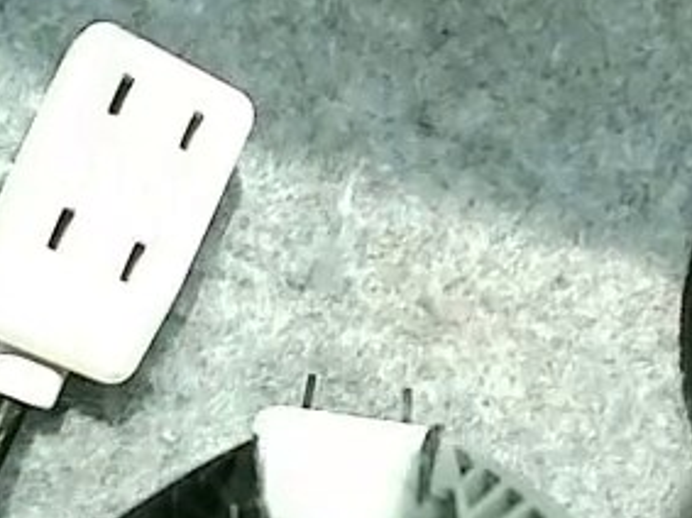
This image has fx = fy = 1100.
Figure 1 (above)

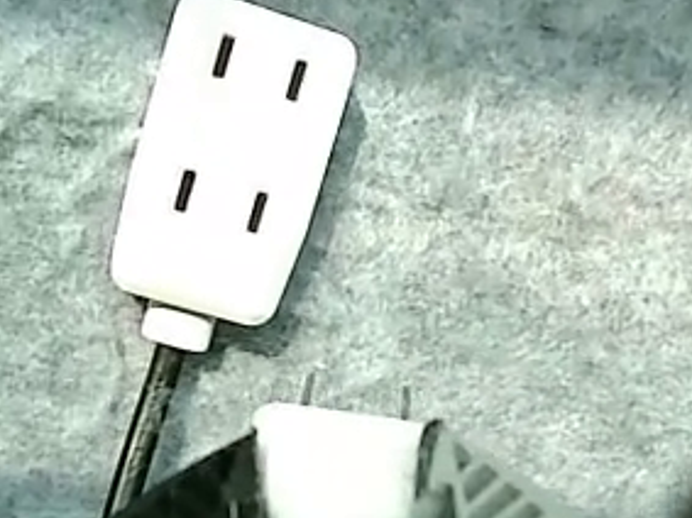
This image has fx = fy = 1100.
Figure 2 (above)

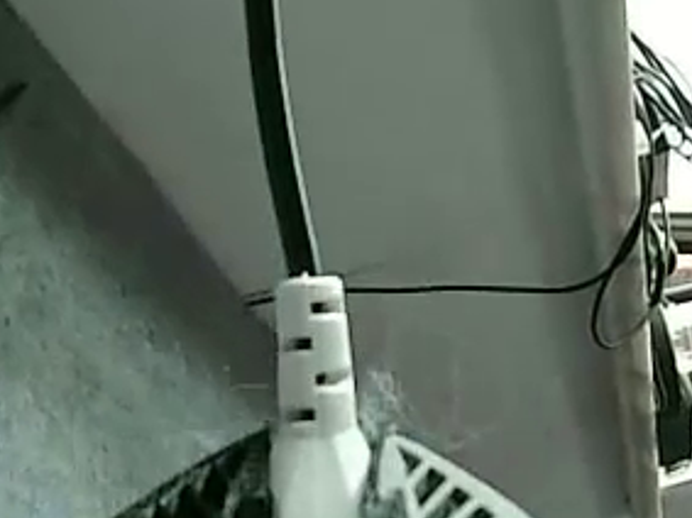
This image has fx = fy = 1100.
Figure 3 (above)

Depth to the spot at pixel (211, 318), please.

The camera is 0.664 m from the spot at pixel (211, 318).

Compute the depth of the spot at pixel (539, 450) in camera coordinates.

I'd estimate 0.955 m.

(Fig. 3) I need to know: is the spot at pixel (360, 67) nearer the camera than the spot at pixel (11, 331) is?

Nope.

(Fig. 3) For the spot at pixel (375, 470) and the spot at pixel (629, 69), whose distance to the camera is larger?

The more distant is the spot at pixel (629, 69).

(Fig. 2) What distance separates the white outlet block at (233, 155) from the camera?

That's 0.197 m.

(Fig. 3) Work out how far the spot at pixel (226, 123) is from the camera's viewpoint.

The spot at pixel (226, 123) sits about 0.572 m away.

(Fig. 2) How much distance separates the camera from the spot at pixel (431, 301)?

About 0.209 m from the camera.

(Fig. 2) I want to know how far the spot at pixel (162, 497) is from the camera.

Approximately 0.121 m.

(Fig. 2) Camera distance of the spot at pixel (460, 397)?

Maybe 0.213 m.

